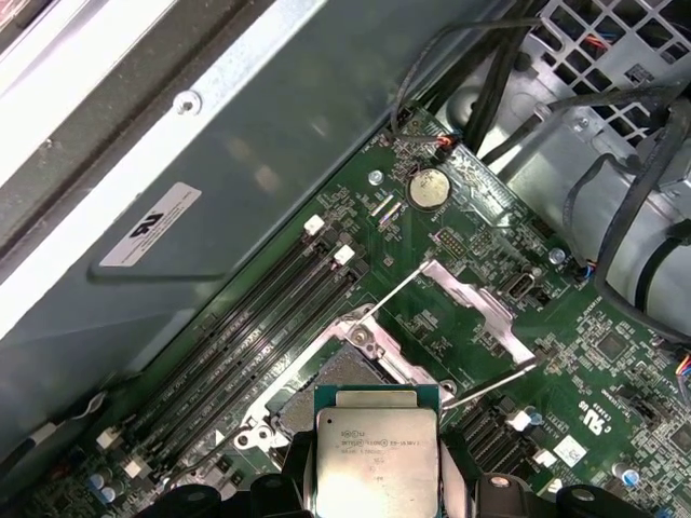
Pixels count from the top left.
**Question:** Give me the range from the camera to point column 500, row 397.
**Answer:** Approximately 20.3 centimeters.

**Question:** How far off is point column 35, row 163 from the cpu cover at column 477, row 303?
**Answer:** Approximately 19.3 centimeters.

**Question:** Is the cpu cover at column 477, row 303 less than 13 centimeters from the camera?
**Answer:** No.

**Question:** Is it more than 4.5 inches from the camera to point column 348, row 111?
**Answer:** Yes.

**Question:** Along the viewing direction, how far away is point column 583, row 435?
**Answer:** Approximately 21.6 centimeters.

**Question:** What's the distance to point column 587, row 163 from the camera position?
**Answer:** Approximately 23.2 centimeters.

